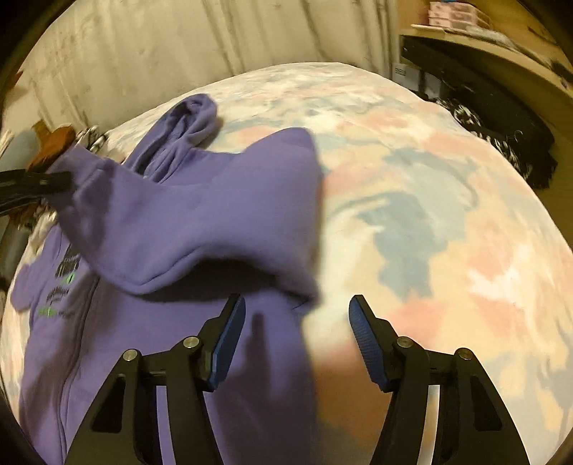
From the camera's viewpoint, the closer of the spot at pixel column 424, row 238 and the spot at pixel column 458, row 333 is the spot at pixel column 458, row 333.
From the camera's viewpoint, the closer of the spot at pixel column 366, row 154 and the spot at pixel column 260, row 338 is the spot at pixel column 260, row 338.
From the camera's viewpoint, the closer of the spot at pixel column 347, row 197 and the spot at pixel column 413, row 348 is the spot at pixel column 413, row 348.
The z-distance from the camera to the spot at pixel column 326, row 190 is 24.5 centimeters.
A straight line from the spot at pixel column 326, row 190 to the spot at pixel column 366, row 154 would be 10.2 centimeters long.
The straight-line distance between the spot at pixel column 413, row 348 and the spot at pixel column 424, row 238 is 15.6 centimeters.
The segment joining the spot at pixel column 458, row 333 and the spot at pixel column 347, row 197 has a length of 17.9 centimeters.
